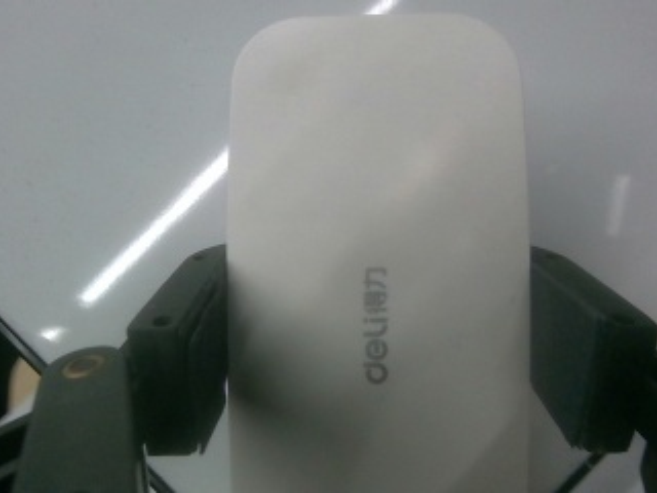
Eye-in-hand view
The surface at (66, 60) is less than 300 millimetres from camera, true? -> Yes
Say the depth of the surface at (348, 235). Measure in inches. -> 3.5
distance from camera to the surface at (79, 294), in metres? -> 0.113
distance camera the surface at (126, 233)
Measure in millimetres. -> 115
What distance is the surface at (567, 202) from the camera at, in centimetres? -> 12.5
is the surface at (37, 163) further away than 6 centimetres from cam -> Yes
